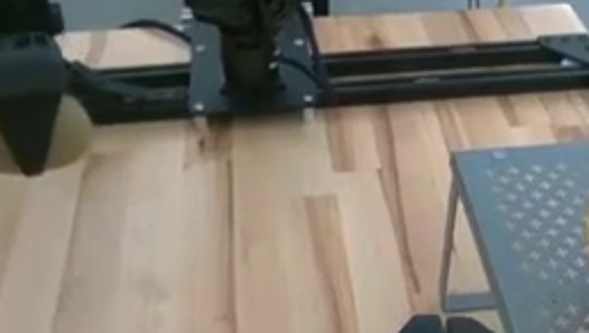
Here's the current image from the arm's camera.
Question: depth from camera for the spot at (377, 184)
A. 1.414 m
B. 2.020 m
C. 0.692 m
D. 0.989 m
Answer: C

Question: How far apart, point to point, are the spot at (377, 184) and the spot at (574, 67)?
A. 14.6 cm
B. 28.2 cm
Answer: B

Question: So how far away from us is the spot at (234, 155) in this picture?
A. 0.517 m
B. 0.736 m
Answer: B

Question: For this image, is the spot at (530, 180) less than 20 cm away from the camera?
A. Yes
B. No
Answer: B

